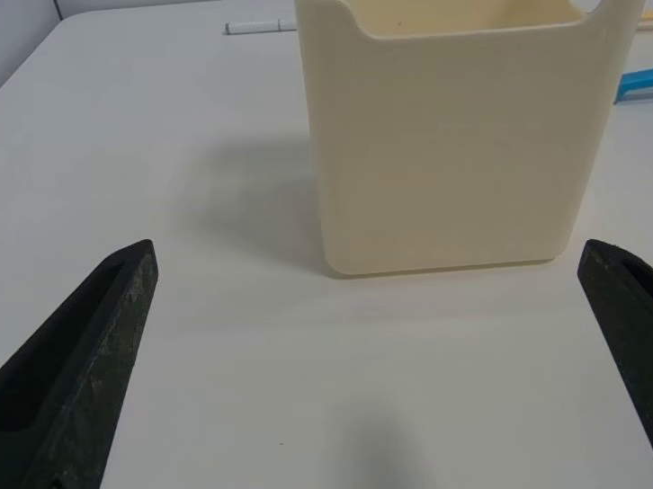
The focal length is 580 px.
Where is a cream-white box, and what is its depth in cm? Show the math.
Location: (456, 123)
Opposite edges: (308, 110), (611, 110)
Size in the image = 611 - 308 = 303 px
True size ≈ 11.5 cm
Depth = focal length * true size / size in the image = 580 * 11.5 / 303 = 22.0 cm
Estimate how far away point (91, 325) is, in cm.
9.3
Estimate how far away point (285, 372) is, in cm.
23.3
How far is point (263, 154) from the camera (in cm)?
35.9
